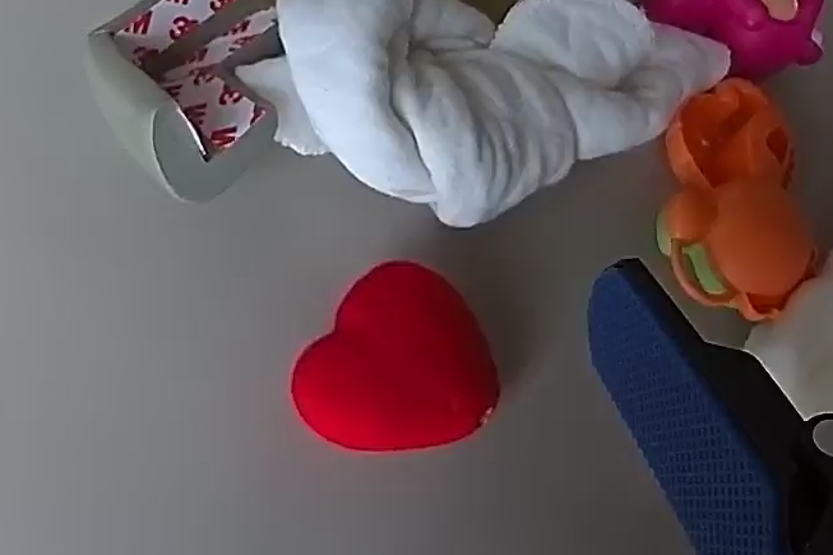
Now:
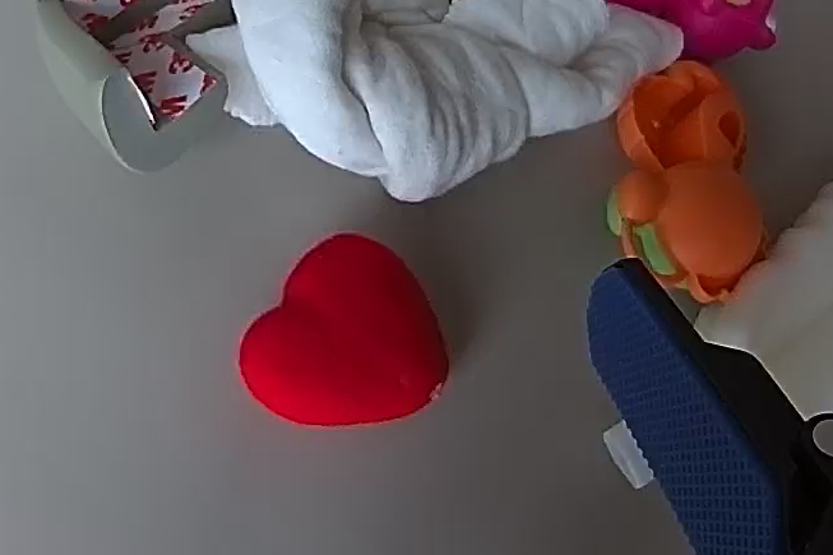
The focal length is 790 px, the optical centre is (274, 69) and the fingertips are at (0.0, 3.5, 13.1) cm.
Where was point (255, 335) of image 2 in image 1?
[306, 363]
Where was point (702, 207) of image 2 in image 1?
[750, 225]
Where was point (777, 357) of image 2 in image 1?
[817, 370]
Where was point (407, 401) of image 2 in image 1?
[457, 425]
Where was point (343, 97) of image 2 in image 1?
[391, 125]
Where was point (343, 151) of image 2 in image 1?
[392, 178]
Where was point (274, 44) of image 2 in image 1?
[322, 74]
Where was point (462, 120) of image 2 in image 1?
[510, 145]
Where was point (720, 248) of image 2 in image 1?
[768, 266]
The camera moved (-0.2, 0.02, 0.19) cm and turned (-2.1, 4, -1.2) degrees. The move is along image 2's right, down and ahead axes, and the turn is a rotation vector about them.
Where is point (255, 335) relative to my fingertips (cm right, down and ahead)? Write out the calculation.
In image 1: (306, 363)
Lens distortion: too large to triangulate
Depth by eye ≈ 17.3 cm
Right of the camera ≈ -0.4 cm
Down from the camera ≈ 6.1 cm
Offset = (right, down, depth) − fingertips = (-0.4, 6.1, 17.3) − (0.0, 3.5, 13.1) = (-0.4, 2.6, 4.2) cm
Between the fingers? no
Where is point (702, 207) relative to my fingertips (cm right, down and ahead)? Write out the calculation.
In image 1: (750, 225)
Lens distortion: too large to triangulate
Depth by eye ≈ 18.3 cm
Right of the camera ≈ 11.2 cm
Down from the camera ≈ 3.6 cm
Offset = (right, down, depth) − fingertips = (11.2, 3.6, 18.3) − (0.0, 3.5, 13.1) = (11.2, 0.1, 5.2) cm
Between the fingers? no
